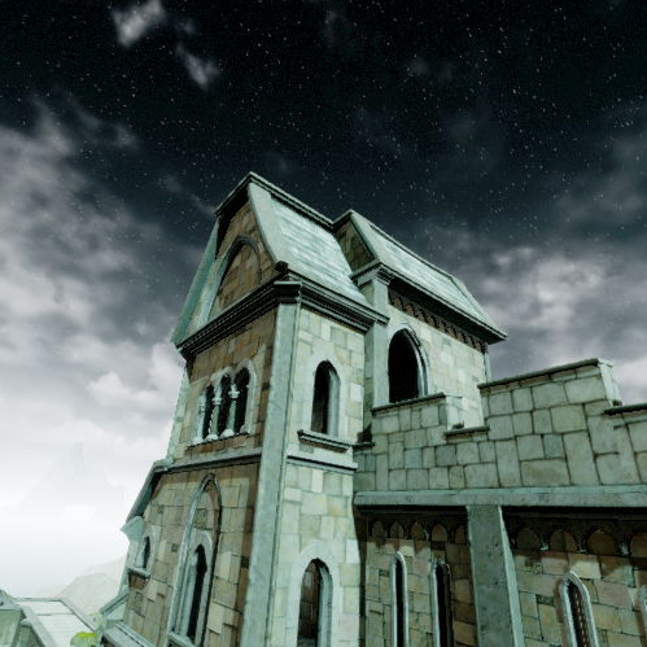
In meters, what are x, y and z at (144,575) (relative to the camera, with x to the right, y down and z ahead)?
(-4.96, 6.95, 11.01)

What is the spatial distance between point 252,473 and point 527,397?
5.68 meters

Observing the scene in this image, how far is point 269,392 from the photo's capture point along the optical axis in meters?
9.09

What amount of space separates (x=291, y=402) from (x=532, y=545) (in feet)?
16.5

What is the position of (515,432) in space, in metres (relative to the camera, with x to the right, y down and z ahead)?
(3.28, 1.88, 7.26)

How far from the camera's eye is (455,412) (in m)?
8.65

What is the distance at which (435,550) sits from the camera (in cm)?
783

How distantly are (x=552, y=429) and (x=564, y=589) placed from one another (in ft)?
7.47

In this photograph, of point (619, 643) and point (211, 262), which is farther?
point (211, 262)

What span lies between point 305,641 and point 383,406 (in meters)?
9.21

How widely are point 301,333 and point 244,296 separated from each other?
218cm

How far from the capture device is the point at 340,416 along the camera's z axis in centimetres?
1007

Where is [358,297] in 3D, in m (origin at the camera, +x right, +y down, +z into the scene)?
(0.96, -0.72, 11.78)

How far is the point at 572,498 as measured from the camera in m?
6.27

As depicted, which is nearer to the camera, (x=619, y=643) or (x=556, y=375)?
(x=619, y=643)

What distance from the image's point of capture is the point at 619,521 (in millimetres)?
5921

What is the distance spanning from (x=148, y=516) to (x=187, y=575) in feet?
11.9

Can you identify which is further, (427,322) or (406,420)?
(427,322)

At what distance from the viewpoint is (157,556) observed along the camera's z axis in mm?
11107

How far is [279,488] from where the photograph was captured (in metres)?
8.14

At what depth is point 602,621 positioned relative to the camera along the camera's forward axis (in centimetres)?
572

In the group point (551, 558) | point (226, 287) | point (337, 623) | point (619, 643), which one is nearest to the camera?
point (619, 643)

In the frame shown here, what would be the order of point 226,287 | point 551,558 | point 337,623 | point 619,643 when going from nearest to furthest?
1. point 619,643
2. point 551,558
3. point 337,623
4. point 226,287
